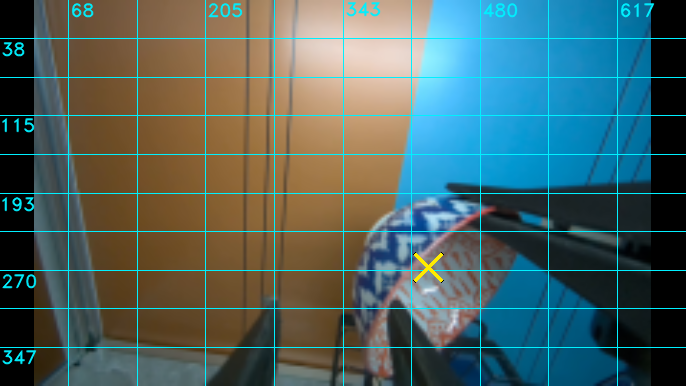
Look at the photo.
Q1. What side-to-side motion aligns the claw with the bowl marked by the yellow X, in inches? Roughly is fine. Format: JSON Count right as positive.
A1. {"right_in": 3}

